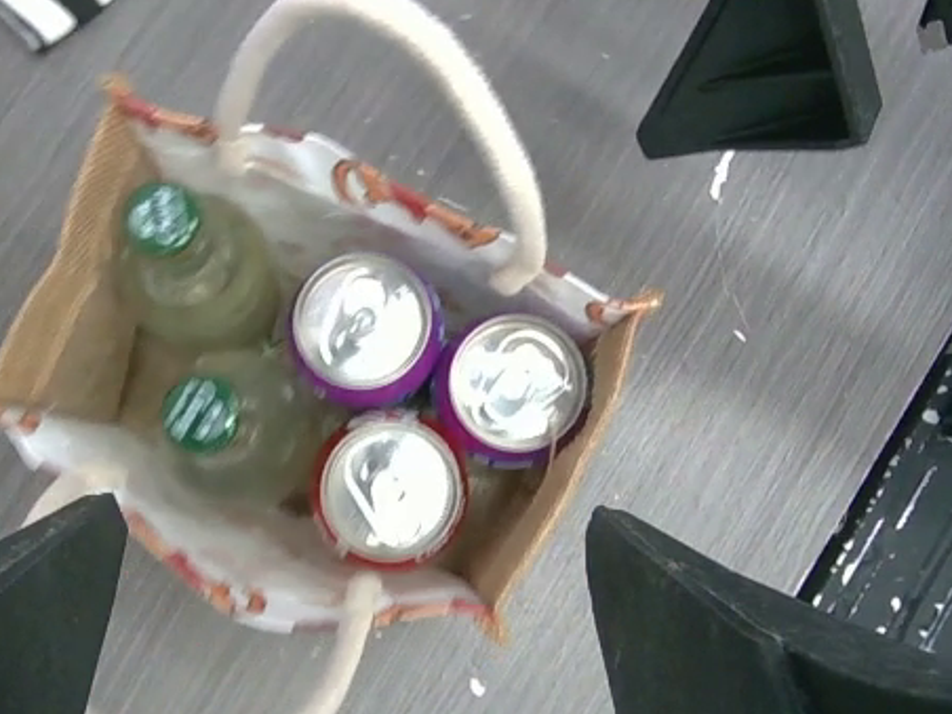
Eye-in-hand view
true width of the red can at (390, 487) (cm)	6
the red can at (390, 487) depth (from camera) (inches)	13
